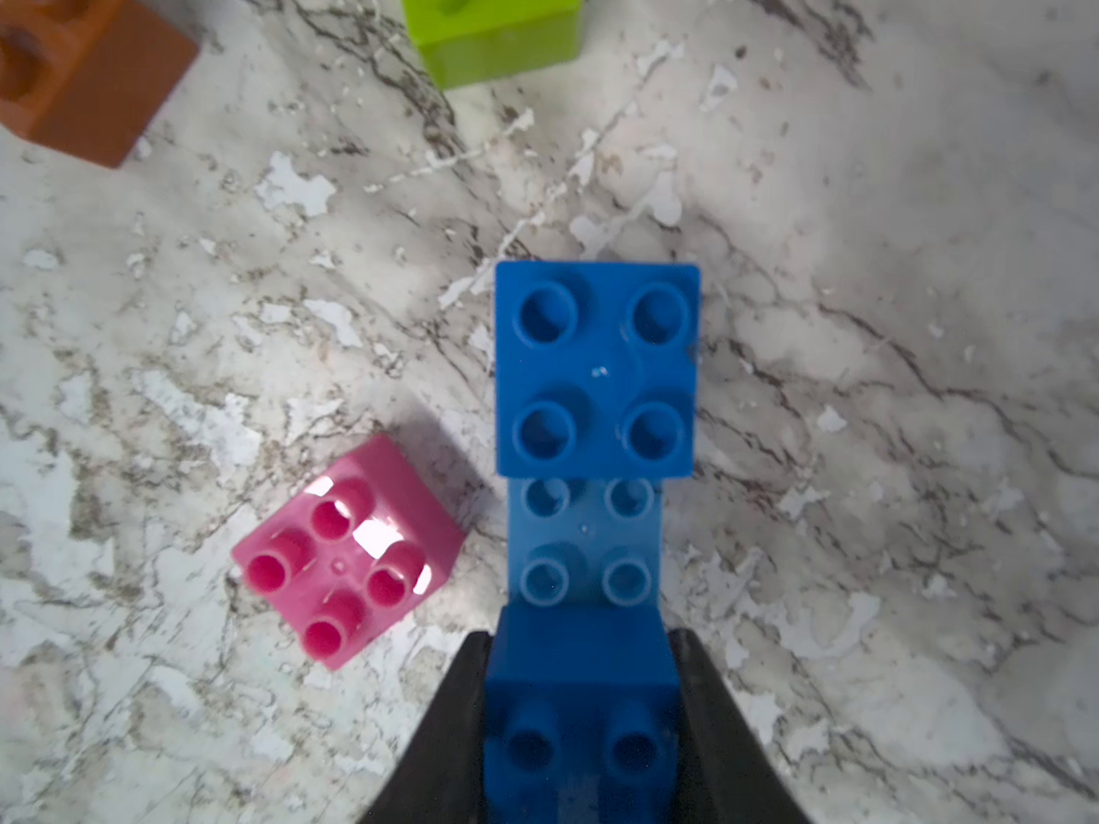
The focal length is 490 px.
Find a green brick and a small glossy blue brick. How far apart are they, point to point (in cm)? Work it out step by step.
Green brick: at (493, 8), depth ≈ 8.8 cm
Small glossy blue brick: at (595, 325), depth ≈ 7.7 cm
Difference in the image plane ≈ 5.8 cm
Depth difference = 8.8 - 7.7 = 1.1 cm
Straight-line distance = sqrt(difference in the image plane^2 + depth difference^2) = sqrt(5.8^2 + 1.1^2) = 5.9 cm
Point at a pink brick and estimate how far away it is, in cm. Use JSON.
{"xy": [343, 549], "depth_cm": 9.9}
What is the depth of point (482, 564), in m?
0.120
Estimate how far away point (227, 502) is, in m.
0.116
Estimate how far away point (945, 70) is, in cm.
10.9
